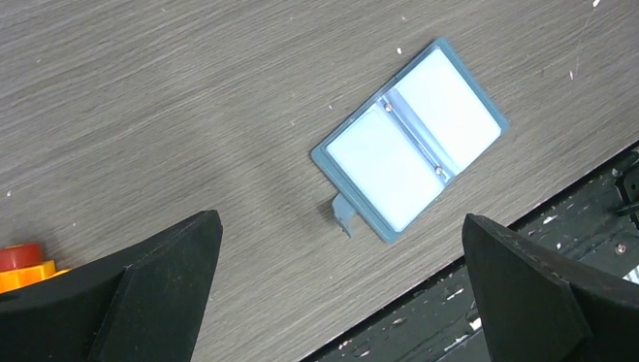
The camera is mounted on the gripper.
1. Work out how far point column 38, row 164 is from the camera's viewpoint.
0.304 m.
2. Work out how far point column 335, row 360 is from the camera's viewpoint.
0.351 m.
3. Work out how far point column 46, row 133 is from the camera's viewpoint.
0.305 m.
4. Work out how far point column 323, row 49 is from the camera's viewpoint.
0.345 m.
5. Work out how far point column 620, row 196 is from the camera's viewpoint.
0.412 m.
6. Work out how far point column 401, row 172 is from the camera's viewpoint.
0.350 m.
